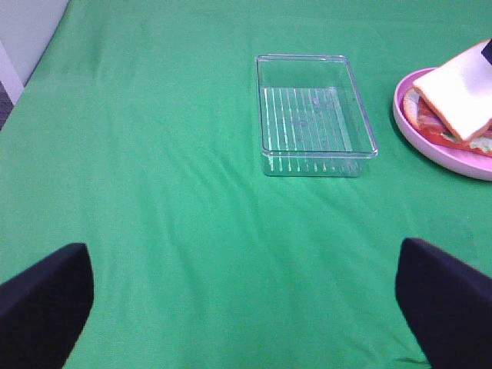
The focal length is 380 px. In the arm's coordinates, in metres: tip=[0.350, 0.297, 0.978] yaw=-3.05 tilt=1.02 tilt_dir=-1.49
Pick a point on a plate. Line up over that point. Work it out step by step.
Plate: at (470, 164)
Going straight down, the gripper lands: below the image
Offset right in the image ~ 0.281 m
Offset up in the image ~ 0.233 m
Image right, in the arm's axes = (cos(yaw), sin(yaw)) = (cos(-3.05), sin(-3.05)) = (-0.996, -0.091)
Image up, in the arm's axes = (-sin(yaw), cos(yaw)) = (0.091, -0.996)
Move = offset right * image right + offset up * image up = 0.281 * (-0.996, -0.091) + 0.233 * (0.091, -0.996) = (-0.259, -0.258) m
Target = tip + move = (0.350, 0.297) + (-0.259, -0.258) = (0.091, 0.039) m
Distance to move = sqrt((-0.259)**2 + (-0.258)**2) = 0.366 m
Already lined up (within 0.02 m)? 0.366 >= 0.02, so no
